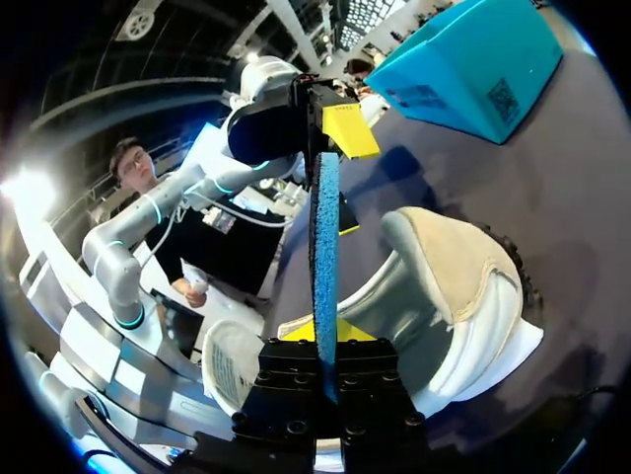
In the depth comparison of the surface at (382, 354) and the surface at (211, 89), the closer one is the surface at (382, 354).
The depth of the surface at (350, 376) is 6.7 centimetres.
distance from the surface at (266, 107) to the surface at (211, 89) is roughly 702.2 centimetres
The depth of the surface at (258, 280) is 84.6 centimetres.
